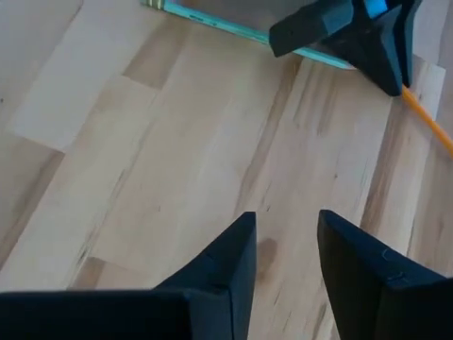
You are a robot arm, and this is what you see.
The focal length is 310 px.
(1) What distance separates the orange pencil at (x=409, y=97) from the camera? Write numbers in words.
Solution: Twenty-seven centimetres
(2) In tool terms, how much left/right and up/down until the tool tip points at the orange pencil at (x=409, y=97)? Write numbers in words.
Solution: Twelve centimetres to the right, then two centimetres up
